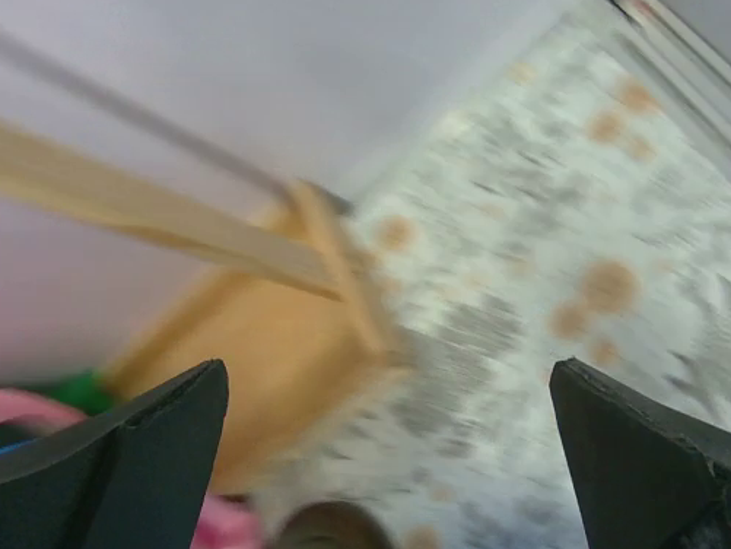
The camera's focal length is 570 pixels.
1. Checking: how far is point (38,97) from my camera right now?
42.9 cm
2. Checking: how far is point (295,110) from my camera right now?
52.8 cm
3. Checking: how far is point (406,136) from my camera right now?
60.5 cm
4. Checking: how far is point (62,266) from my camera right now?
57.4 cm
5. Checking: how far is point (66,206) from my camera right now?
34.7 cm
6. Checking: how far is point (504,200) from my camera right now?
53.3 cm
